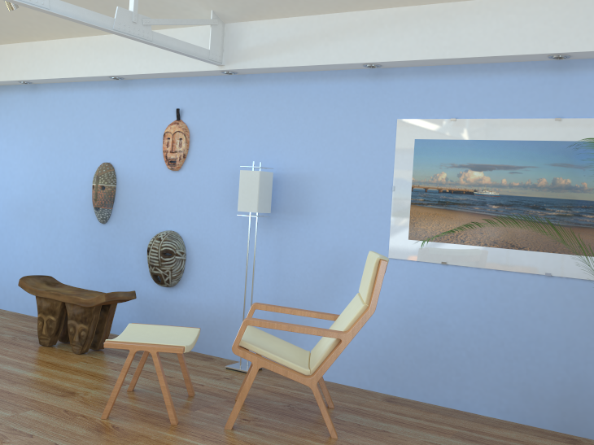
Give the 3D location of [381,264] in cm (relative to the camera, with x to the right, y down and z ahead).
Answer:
(45, 23, 389)

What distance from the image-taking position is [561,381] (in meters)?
4.34

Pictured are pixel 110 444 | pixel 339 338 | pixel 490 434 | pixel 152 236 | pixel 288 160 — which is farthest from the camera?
pixel 152 236

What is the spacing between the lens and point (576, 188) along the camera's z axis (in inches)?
168

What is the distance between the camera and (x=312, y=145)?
521 centimetres

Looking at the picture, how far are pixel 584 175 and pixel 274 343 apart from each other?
207 cm

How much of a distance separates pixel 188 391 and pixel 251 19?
2.66 meters

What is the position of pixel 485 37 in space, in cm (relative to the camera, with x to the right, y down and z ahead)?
(114, -112, 436)

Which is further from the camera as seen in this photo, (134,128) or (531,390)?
(134,128)

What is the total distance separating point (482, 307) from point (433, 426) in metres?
0.81

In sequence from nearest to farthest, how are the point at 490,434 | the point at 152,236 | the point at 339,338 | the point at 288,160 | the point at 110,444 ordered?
the point at 110,444 < the point at 339,338 < the point at 490,434 < the point at 288,160 < the point at 152,236

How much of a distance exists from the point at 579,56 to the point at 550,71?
200mm

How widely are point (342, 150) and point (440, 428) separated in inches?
77.0

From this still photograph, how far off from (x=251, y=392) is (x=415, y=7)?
8.82 ft

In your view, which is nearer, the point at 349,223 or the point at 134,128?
the point at 349,223

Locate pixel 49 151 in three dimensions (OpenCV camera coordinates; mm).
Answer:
(-2320, -662, 6667)

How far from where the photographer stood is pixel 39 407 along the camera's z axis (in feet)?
13.3

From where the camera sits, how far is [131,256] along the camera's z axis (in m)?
6.12

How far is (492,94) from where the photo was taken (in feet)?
14.9

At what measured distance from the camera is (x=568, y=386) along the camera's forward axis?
4.31 meters

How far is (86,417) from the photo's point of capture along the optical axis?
397 cm

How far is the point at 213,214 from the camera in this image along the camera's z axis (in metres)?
5.66

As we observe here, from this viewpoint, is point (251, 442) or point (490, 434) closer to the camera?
point (251, 442)
